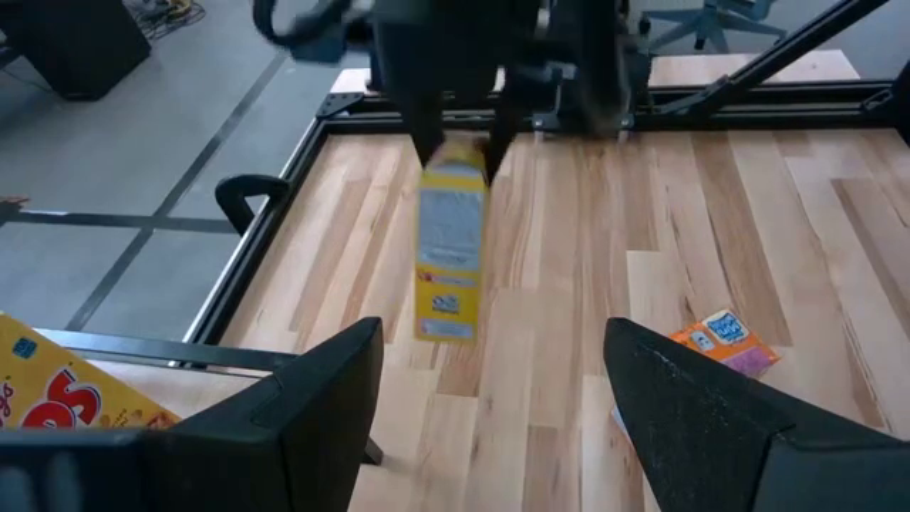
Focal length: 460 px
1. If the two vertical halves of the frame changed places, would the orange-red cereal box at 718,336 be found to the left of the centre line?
Yes
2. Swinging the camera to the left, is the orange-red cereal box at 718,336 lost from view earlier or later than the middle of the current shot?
Earlier
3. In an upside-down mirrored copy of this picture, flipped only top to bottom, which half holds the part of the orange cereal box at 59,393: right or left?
Left
